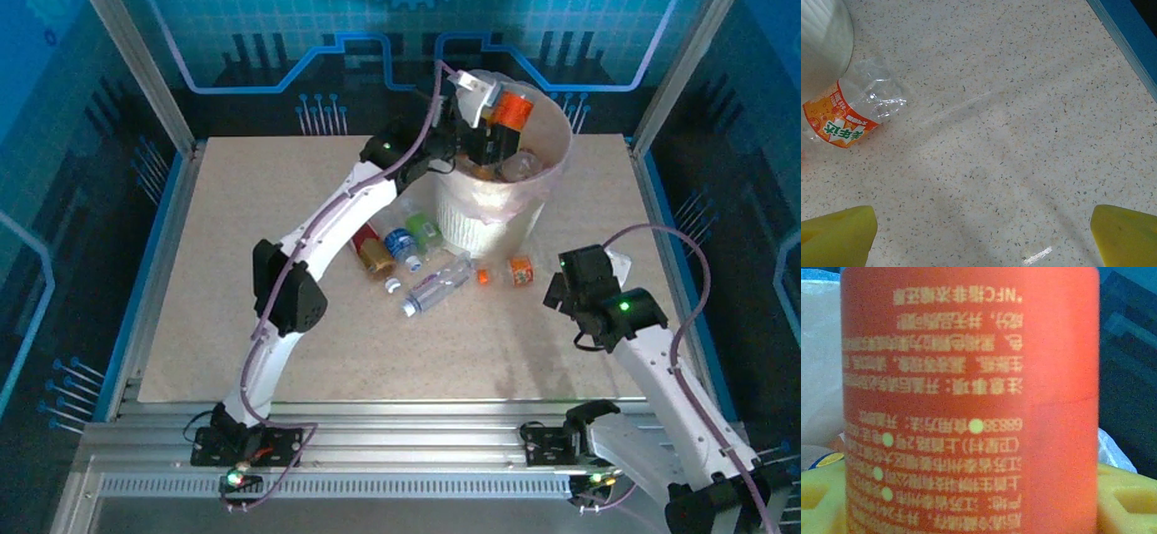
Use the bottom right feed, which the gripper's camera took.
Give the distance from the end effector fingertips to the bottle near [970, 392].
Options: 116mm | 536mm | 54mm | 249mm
54mm

